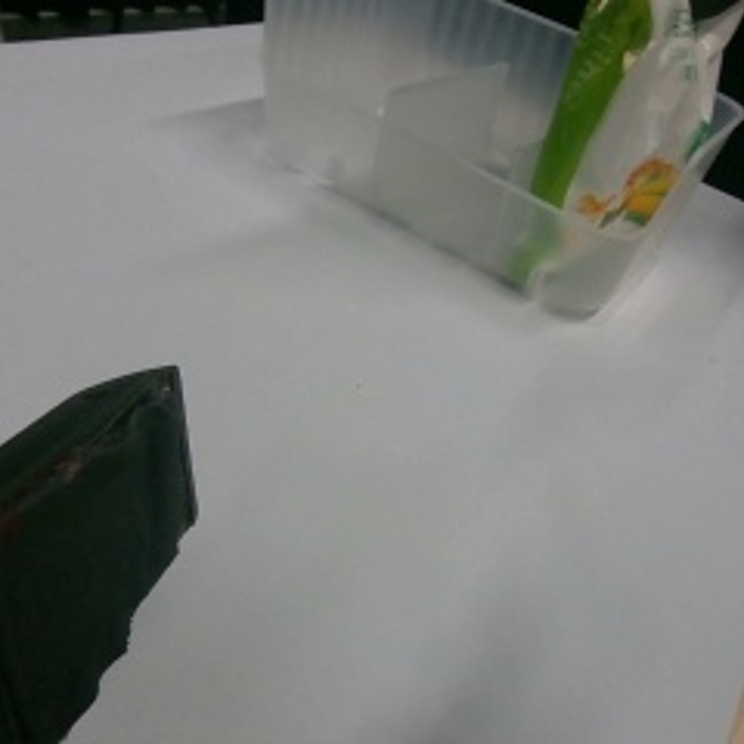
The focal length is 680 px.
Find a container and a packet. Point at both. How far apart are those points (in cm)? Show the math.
Container: pixel (410, 144), depth: about 31.9 cm
Packet: pixel (630, 122), depth: about 30.9 cm
Difference across the image: about 10.2 cm
Depth difference = 31.9 - 30.9 = 1.0 cm
Straight-line distance = sqrt(difference across the image^2 + depth difference^2) = sqrt(10.2^2 + 1.0^2) = 10.2 cm
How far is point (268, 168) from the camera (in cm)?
36.8
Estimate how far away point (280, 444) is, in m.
0.227
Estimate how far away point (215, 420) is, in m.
0.228
